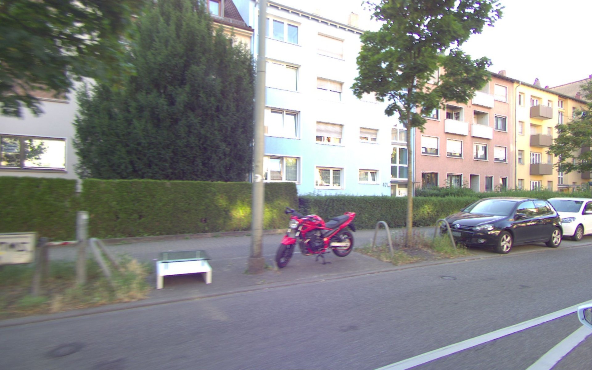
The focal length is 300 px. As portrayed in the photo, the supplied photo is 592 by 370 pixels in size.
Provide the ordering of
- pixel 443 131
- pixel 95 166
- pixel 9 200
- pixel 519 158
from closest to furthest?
pixel 9 200 < pixel 95 166 < pixel 443 131 < pixel 519 158

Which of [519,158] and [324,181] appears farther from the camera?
[519,158]

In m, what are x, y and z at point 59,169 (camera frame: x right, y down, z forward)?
(-10.60, -0.75, 13.51)

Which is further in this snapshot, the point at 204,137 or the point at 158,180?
the point at 204,137

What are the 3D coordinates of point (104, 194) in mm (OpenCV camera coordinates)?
(-5373, 196, 8436)

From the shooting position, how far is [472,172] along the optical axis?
27574 mm

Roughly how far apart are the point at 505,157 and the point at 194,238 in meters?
30.9

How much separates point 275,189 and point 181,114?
4.00 meters

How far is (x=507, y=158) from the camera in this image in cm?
2943

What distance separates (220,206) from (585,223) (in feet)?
43.6

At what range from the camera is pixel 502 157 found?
96.0ft

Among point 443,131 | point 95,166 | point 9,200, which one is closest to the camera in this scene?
point 9,200

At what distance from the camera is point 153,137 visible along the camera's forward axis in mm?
10085

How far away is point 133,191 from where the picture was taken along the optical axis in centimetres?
881

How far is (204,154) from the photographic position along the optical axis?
1083cm

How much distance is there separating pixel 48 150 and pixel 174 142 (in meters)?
7.71

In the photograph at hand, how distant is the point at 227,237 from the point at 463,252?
253 inches

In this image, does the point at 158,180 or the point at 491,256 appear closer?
the point at 491,256

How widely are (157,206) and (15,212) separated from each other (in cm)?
317

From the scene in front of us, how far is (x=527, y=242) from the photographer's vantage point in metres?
9.47

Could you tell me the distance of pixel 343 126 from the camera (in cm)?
2035

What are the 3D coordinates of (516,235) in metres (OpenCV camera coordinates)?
(6.09, 1.30, 8.47)

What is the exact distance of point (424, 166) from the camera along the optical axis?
79.2 ft
